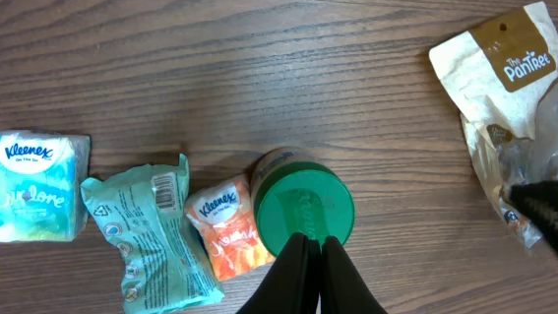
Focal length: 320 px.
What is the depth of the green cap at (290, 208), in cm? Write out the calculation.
Actual size ≈ 6.3 cm
Edge pixels: (256, 215), (352, 197)
Size in pixels = √((352 - 256)² + (215 - 197)²) = 98 px
Distance from the camera = focal length · actual size / size in pixels = 320 · 6.3 / 98 = 20.6 cm
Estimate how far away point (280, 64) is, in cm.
27.2
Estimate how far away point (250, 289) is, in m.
0.294
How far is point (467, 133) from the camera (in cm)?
31.6
